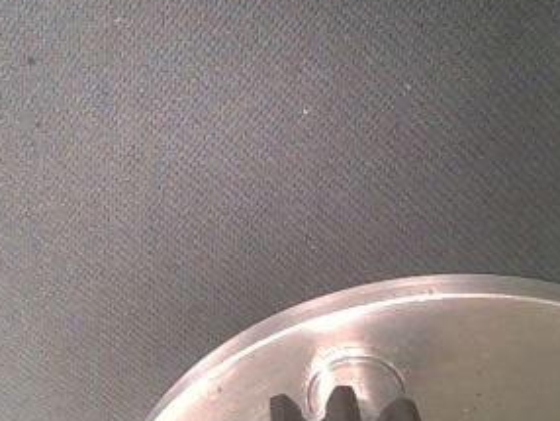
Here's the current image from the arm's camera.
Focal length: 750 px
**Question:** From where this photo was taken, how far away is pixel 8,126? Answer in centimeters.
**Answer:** About 11.7 cm

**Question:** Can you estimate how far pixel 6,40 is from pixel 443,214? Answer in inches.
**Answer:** About 2.8 in

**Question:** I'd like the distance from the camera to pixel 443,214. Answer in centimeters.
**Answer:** About 12.1 cm

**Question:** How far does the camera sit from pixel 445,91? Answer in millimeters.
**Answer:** About 114 mm

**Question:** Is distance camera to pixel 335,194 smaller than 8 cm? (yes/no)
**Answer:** No

